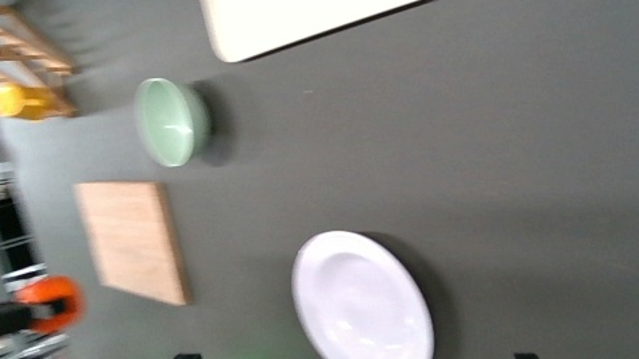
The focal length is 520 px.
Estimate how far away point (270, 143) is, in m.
0.732
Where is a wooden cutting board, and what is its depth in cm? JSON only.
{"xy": [124, 215], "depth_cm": 105.1}
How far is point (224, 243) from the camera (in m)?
0.870
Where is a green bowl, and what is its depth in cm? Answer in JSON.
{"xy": [171, 114], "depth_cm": 81.3}
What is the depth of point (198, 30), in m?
0.762
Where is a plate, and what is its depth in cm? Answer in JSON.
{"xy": [360, 305], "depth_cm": 68.3}
